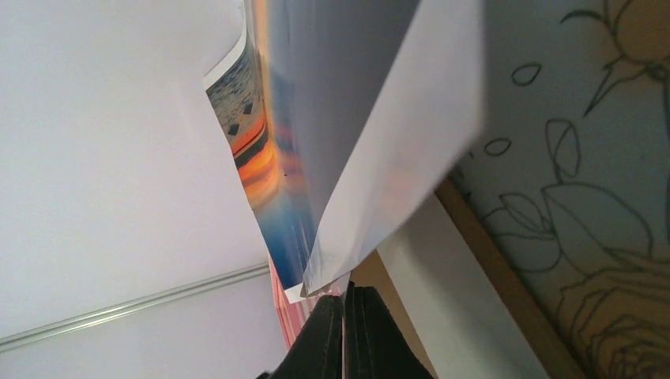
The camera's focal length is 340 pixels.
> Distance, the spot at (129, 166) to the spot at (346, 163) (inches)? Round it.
19 inches
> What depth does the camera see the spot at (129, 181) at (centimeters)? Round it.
55 centimeters
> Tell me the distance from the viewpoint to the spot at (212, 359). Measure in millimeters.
923 millimeters
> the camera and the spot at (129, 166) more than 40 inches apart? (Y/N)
N
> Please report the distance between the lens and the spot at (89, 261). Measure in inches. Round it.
28 inches
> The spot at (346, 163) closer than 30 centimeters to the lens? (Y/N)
Y
